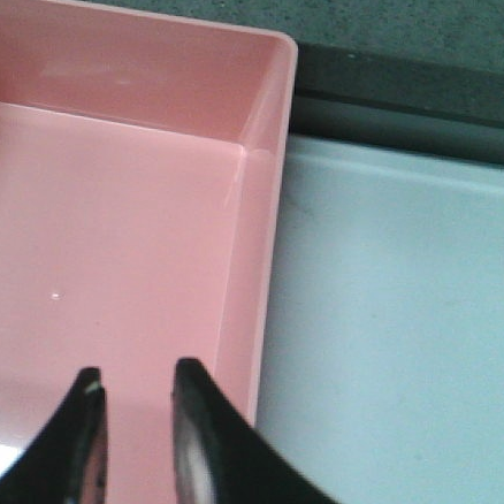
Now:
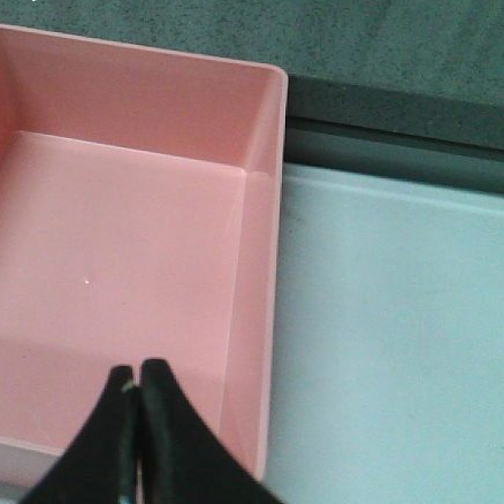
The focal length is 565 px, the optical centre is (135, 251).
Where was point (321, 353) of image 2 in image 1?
[320, 381]
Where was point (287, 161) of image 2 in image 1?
[290, 135]
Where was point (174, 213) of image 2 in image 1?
[159, 205]
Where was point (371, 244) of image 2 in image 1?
[386, 241]
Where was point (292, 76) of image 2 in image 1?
[305, 44]
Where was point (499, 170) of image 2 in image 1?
out of view
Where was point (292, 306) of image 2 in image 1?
[291, 322]
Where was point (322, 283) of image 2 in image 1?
[327, 292]
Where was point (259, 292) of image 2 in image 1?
[248, 342]
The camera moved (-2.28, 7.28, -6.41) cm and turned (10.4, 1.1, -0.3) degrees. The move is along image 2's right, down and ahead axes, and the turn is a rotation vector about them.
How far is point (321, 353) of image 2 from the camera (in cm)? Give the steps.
In image 1: (320, 381)
Lens distortion: small
Corrected for the turn = (320, 381) rotated by (-10.4, -1.1, 0.3) degrees = (318, 495)
Shift in y = 495 − 353 = 142 px
Pixels from centre = 495 − 251 = 244 px
Depth = (focal length × move down − pixels from centre × move ahead) / shift = (565 × 7.28 − 244 × (-6.41)) / 142 = (4113.2 − (-1564.04)) / 142 = 5677.24 / 142 = 40.0 cm
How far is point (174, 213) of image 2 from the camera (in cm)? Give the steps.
In image 1: (159, 205)
Lens distortion: small
Corrected for the turn = (159, 205) rotated by (-10.4, -1.1, 0.3) degrees = (148, 308)
Shift in y = 308 − 213 = 95 px
Pixels from centre = 308 − 251 = 57 px
Depth = (focal length × move down − pixels from centre × move ahead) / shift = (565 × 7.28 − 57 × (-6.41)) / 95 = (4113.2 − (-365.37)) / 95 = 4478.57 / 95 = 47.1 cm
